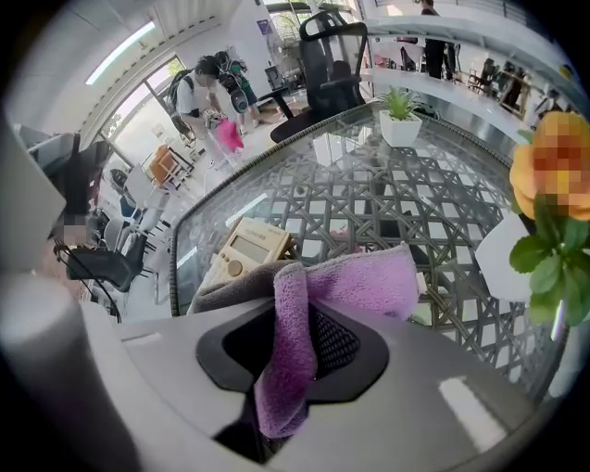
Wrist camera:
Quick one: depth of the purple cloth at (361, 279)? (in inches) Depth: 4.0 in.
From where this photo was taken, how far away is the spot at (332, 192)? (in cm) Roughly 18.5 cm from the viewpoint.
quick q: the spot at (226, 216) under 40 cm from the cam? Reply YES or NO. YES
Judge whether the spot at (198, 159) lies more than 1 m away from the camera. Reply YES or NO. YES
